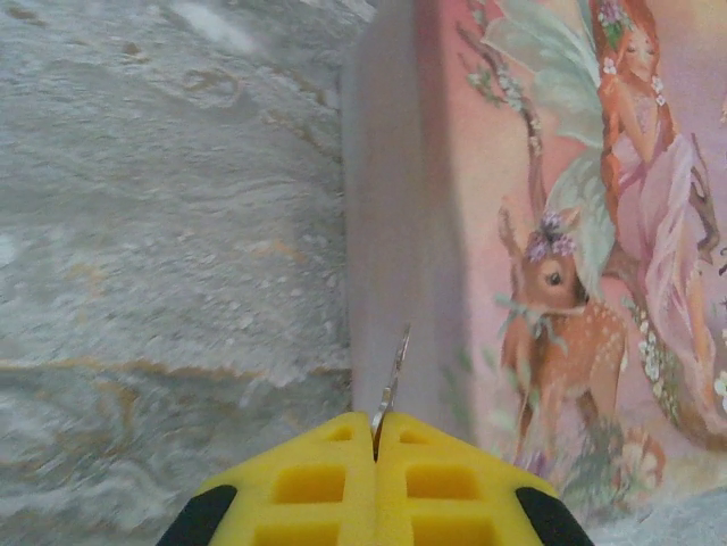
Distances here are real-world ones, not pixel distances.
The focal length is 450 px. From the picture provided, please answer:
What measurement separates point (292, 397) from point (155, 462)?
5.2 centimetres

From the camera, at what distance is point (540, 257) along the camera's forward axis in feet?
0.39

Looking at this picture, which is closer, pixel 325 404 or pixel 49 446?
pixel 49 446

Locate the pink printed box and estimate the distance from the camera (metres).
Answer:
[545,228], 0.122 metres

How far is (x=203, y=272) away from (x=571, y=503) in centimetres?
13.9

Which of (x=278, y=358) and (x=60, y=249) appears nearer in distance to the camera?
(x=60, y=249)

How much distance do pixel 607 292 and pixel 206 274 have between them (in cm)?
13.6

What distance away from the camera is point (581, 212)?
0.422ft

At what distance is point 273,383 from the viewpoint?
173 mm

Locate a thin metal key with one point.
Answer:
(393, 375)

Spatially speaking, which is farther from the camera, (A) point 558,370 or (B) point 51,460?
(B) point 51,460

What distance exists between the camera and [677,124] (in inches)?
5.99

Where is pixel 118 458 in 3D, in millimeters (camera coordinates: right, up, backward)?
(-82, -63, -150)

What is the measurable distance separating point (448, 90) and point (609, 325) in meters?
0.08

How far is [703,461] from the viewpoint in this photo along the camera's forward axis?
0.14 m

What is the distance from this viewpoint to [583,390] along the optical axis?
0.12 meters

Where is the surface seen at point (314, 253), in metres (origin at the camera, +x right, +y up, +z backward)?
(-0.019, 0.008, -0.184)

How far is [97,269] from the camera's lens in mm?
153

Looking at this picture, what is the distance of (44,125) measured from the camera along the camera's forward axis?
15.1cm
